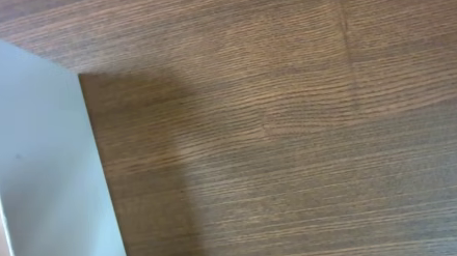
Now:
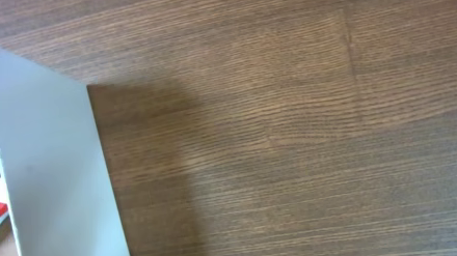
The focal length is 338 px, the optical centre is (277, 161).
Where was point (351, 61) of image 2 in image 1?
[347, 49]
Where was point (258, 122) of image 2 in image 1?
[253, 111]
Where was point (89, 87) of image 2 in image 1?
[81, 76]
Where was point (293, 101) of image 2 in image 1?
[288, 89]
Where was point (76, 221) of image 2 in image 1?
[68, 211]
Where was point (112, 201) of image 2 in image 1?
[106, 191]
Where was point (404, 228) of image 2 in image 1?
[400, 217]
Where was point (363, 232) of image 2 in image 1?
[358, 222]
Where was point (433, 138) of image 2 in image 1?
[430, 127]
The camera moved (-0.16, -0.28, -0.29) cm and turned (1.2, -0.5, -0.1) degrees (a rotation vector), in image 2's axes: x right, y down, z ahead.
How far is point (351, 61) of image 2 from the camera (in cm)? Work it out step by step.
In image 1: (347, 49)
Lens distortion: small
Without the rotation = (347, 49) rotated by (-1.2, 0.5, 0.1) degrees = (350, 57)
Parallax in y = 57 - 61 = -4 px, too small to triangulate
Depth by eye ≈ 26.8 cm
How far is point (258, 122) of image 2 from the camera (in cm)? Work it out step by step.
In image 1: (253, 111)
Lens distortion: small
Without the rotation = (253, 111) rotated by (-1.2, 0.5, 0.1) degrees = (256, 118)
Parallax in y = 118 - 122 = -4 px, too small to triangulate
Depth by eye ≈ 27.1 cm
